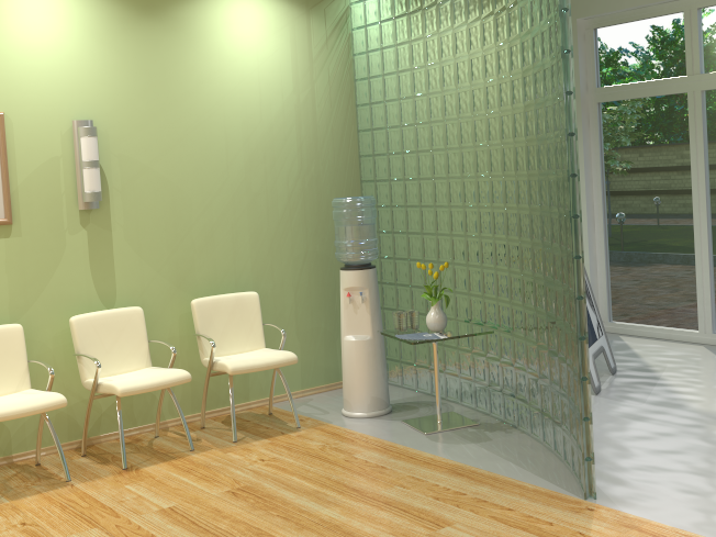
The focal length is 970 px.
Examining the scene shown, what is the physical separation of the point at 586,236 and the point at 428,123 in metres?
2.95

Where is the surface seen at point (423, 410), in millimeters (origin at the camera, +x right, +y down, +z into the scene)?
(458, 983, 6828)

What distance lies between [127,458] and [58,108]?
2.26 metres

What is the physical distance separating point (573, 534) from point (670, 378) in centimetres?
314

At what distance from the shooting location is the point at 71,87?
642 centimetres

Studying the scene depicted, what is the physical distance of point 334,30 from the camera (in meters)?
7.54

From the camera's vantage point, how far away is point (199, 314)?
6.77m

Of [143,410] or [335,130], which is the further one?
[335,130]

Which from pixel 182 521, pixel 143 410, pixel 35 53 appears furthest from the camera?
pixel 143 410

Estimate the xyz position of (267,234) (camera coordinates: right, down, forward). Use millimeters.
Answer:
(-666, -256, 7293)

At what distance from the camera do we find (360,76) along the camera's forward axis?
7575 mm

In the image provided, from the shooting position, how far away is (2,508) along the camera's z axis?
545 cm

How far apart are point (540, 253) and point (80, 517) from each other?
2819 mm

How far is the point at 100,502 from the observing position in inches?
213

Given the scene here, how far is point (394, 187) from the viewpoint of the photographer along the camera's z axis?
7.36 meters

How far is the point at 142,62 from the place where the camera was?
6680mm

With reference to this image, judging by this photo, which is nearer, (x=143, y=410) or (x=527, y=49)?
(x=527, y=49)

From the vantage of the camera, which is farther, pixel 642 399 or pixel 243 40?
pixel 243 40

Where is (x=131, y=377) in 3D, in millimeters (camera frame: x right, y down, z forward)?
(-1396, 667, 6220)

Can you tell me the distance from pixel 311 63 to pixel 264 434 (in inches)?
111

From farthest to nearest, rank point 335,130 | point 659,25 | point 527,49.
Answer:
point 659,25
point 335,130
point 527,49

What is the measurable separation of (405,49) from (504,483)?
3.34 meters

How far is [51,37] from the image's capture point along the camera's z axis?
6.33 m
